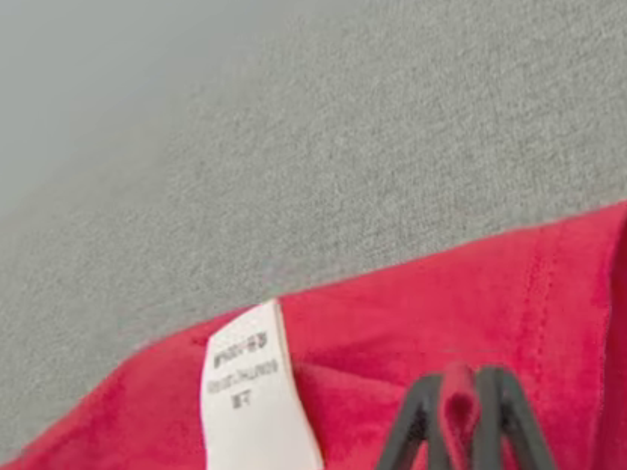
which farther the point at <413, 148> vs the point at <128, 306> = The point at <128, 306>.
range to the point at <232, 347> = 15 centimetres.
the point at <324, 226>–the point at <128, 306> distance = 9 centimetres.
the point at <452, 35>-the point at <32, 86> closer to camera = The point at <452, 35>.
